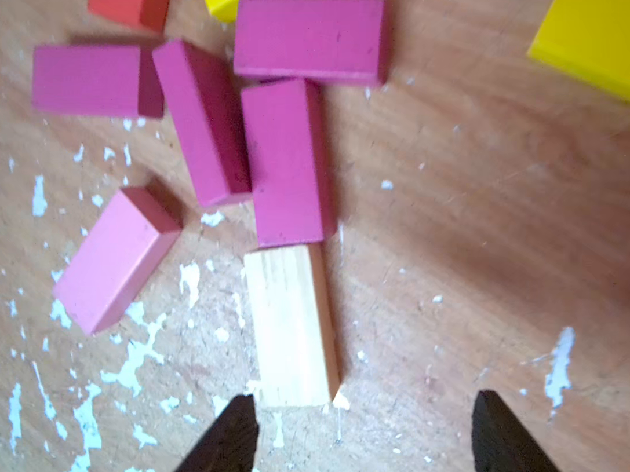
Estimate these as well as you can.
- the wood block physical width: 1.3 inches
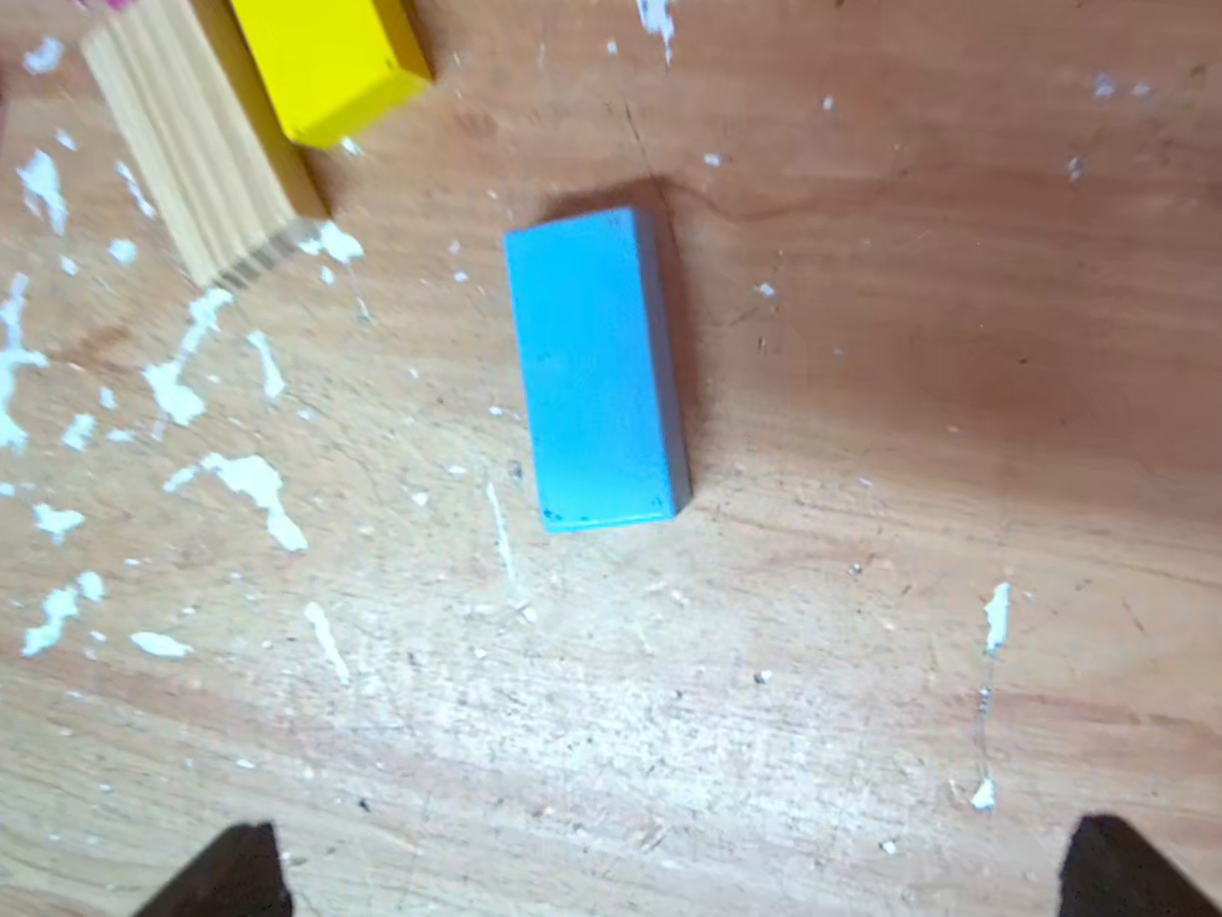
- the blue block physical width: 1.2 inches
